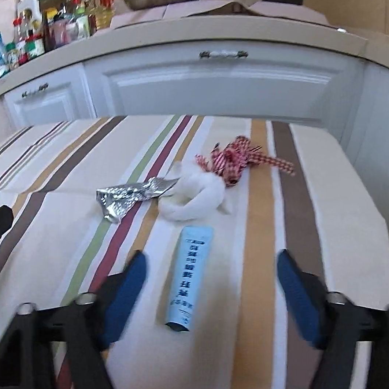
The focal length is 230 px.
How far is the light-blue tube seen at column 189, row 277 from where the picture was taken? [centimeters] Approximately 13.7 cm.
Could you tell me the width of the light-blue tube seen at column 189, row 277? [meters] 0.019 m or so.
